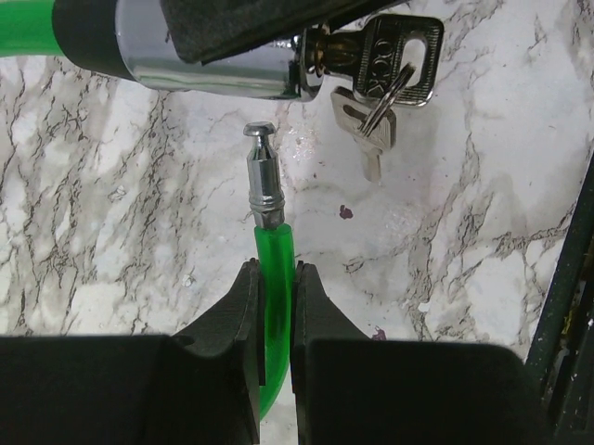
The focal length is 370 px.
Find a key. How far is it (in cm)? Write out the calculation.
Position in the image: (366, 56)
Endpoints: (315, 53), (437, 63)
Size in pixels = √((437 - 315)² + (63 - 53)²) = 122 px
Physical size ≈ 2.4 cm
Depth = focal length × physical size / size in pixels = 370 × 2.4 / 122 = 7.3 cm
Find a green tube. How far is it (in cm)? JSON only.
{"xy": [273, 243], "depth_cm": 11.5}
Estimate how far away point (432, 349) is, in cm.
3.2
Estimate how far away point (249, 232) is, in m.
0.225
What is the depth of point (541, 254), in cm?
23.2
